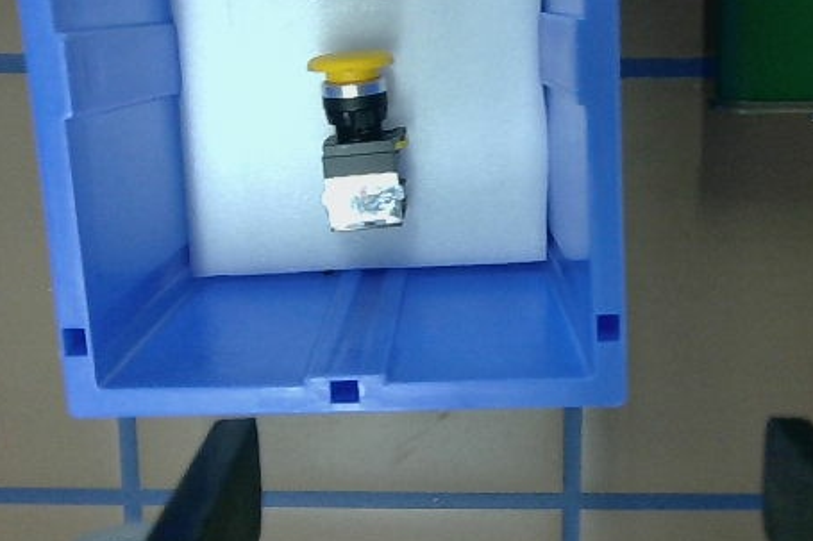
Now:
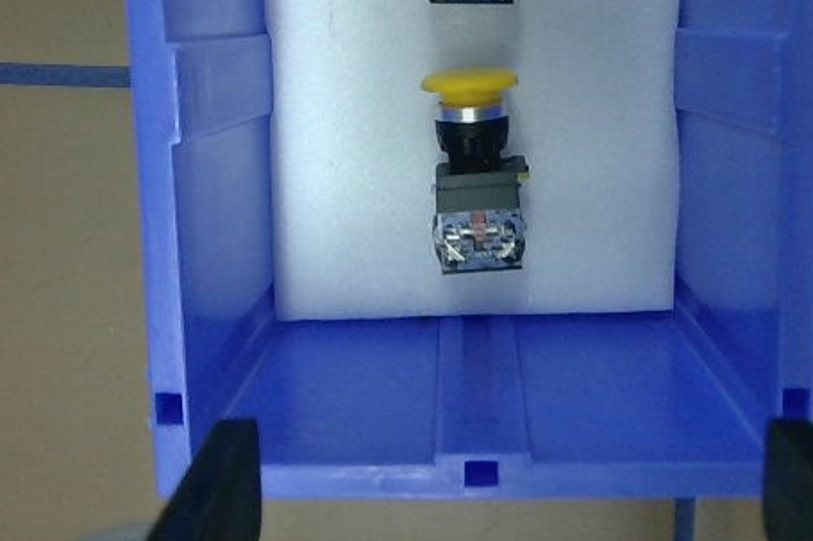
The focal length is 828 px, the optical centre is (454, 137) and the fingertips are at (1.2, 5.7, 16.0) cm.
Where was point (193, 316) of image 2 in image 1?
[95, 266]
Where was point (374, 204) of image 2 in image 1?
[276, 172]
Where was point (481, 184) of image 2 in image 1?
[363, 152]
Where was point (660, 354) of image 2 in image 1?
[526, 296]
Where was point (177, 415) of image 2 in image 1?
[82, 347]
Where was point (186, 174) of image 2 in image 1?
[82, 145]
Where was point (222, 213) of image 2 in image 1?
[126, 180]
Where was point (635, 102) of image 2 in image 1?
[505, 78]
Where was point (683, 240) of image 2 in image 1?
[552, 199]
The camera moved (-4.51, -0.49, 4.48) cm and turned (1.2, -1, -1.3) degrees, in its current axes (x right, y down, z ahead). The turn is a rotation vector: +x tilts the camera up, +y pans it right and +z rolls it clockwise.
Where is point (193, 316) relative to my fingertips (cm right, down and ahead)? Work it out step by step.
In image 1: (95, 266)
Lens distortion: small
Corrected for the turn = (95, 266) rotated by (-1.2, 1, 1.3) degrees = (108, 275)
Disparity in x = 108 - 193 = -85 px
Pixels from centre = 108 - 454 = -346 px
Depth = (focal length * move right - pixels from centre * move ahead) / disparity = (828 * (-4.51) - (-346) * 4.48) / (-85) = (-3734.28 - (-1550.08)) / (-85) = -2184.2 / (-85) = 25.7 cm
Right of the camera = (x - centre x) * depth / focal length = (193 - 454) * 25.7 / 828 = -8.1 cm
Down from the camera = (y - centre y) * depth / focal length = (316 - 137) * 25.7 / 828 = 5.6 cm
Offset = (right, down, depth) - fingertips = (-8.1, 5.6, 25.7) - (1.2, 5.7, 16.0) = (-9.3, -0.1, 9.7) cm
If I closed now, would that point be between the fingertips? no
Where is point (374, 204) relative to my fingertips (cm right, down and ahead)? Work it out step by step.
In image 1: (276, 172)
Lens distortion: small
Corrected for the turn = (276, 172) rotated by (-1.2, 1, 1.3) degrees = (290, 185)
Disparity in x = 290 - 374 = -84 px
Pixels from centre = 290 - 454 = -164 px
Depth = (focal length * move right - pixels from centre * move ahead) / disparity = (828 * (-4.51) - (-164) * 4.48) / (-84) = (-3734.28 - (-734.72)) / (-84) = -2999.56 / (-84) = 35.7 cm
Right of the camera = (x - centre x) * depth / focal length = (374 - 454) * 35.7 / 828 = -3.4 cm
Down from the camera = (y - centre y) * depth / focal length = (204 - 137) * 35.7 / 828 = 2.9 cm
Offset = (right, down, depth) - fingertips = (-3.4, 2.9, 35.7) - (1.2, 5.7, 16.0) = (-4.6, -2.8, 19.7) cm
If I closed now, would that point be between the fingertips? no
